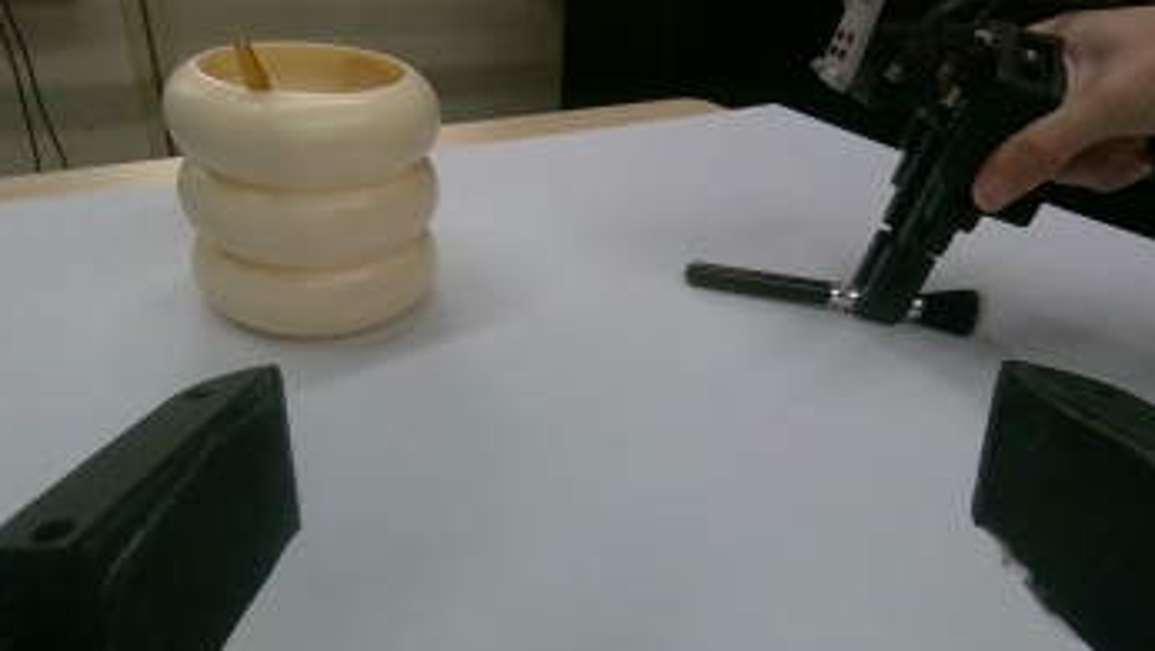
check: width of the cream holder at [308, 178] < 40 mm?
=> No
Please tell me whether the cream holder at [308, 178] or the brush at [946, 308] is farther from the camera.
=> The brush
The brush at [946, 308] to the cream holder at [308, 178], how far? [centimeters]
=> Approx. 29.8 cm
